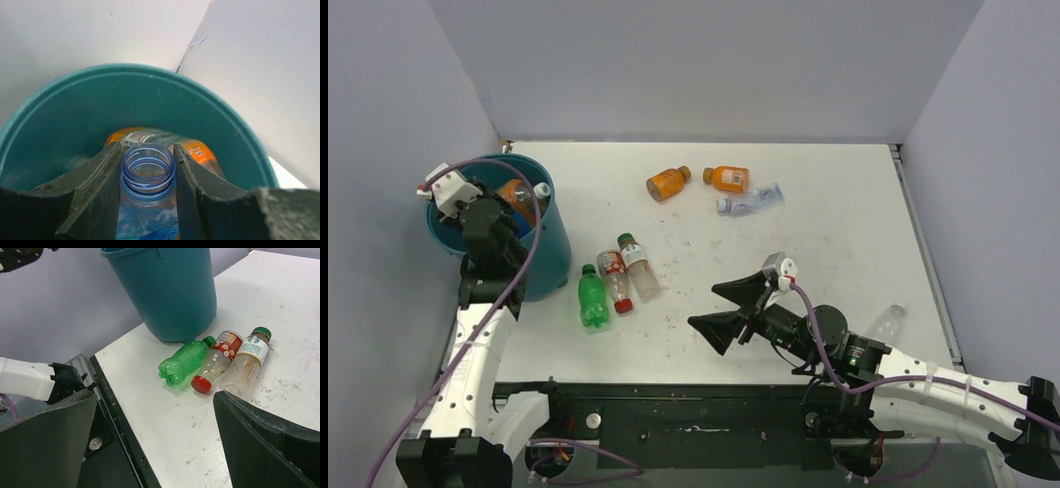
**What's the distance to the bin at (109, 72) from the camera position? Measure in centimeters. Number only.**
23.4

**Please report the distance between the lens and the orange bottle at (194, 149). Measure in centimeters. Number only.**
23.0

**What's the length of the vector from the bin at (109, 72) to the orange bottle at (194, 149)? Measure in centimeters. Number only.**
12.4

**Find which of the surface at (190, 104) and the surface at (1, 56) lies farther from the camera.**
surface at (190, 104)

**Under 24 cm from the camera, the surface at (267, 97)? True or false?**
False.

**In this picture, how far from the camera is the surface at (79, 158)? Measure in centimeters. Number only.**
29.9

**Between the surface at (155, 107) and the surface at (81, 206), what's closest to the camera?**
surface at (81, 206)

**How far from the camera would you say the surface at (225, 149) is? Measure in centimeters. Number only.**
25.1

